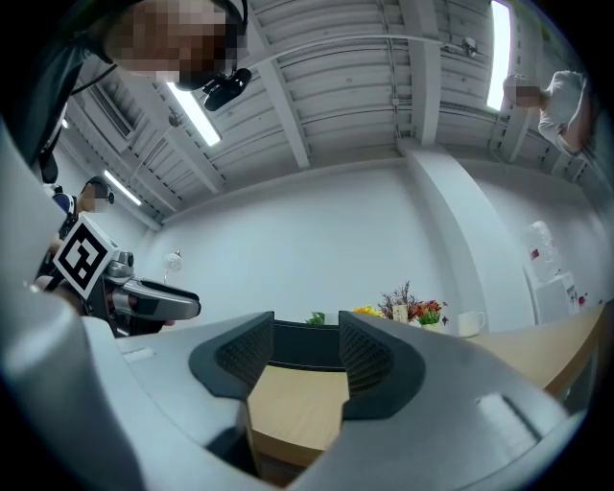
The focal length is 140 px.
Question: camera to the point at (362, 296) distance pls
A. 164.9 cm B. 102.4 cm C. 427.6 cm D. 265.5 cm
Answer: B

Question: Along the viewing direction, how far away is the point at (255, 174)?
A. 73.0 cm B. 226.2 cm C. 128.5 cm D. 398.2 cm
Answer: B

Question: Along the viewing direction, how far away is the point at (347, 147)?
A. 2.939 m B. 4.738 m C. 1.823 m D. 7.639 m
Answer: C

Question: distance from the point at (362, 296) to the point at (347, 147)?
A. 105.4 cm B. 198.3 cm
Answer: B

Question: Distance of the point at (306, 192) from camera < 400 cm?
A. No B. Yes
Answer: B

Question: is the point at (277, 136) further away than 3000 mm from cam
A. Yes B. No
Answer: B

